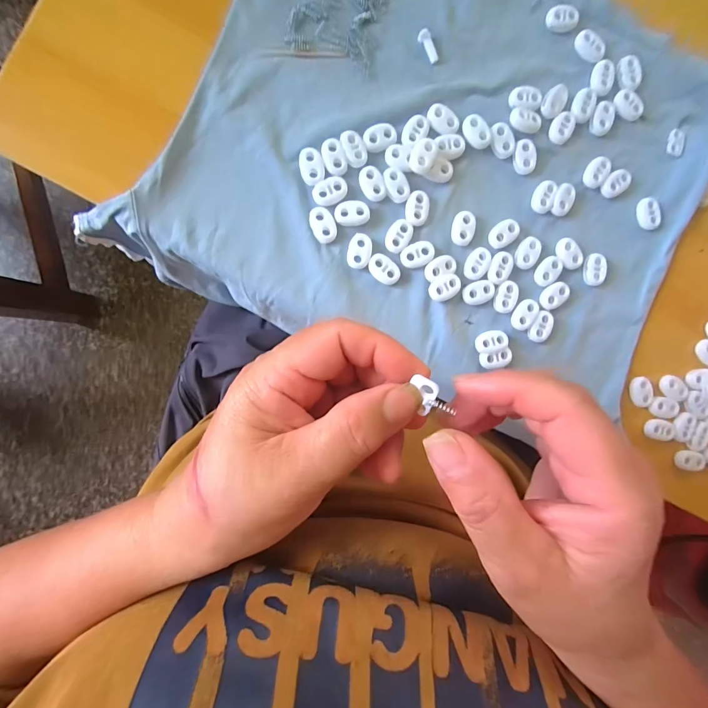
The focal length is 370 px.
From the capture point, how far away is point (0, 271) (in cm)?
69.8

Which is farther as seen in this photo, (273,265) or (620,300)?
(620,300)

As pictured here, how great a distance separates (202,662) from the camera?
0.447 ft

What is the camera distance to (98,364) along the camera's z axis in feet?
2.419

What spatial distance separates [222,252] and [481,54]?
217 millimetres

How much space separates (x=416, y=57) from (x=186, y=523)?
29.7 centimetres

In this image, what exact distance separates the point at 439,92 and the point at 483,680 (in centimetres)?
32.0

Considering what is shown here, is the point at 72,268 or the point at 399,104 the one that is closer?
the point at 399,104

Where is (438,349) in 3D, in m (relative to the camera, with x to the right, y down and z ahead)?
(0.057, -0.003, 0.248)

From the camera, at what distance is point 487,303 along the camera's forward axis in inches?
9.99

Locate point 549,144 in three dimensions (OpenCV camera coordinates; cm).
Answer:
(13.4, -14.3, 25.2)

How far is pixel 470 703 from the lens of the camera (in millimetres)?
144

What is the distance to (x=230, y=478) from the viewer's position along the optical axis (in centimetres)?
13.6

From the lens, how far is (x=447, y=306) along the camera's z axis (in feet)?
0.807

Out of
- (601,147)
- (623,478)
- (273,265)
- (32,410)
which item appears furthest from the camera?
(32,410)

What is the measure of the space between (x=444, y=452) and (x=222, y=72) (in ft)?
0.826

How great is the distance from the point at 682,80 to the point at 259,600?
0.419 m

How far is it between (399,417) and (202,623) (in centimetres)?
11.5

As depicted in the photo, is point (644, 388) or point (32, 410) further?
point (32, 410)

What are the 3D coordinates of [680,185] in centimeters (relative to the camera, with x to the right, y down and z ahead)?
(23.1, -11.9, 26.0)

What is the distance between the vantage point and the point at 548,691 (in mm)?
154

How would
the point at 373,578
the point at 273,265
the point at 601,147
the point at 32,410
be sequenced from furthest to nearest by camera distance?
the point at 32,410 > the point at 601,147 > the point at 273,265 > the point at 373,578

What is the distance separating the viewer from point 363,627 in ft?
0.502
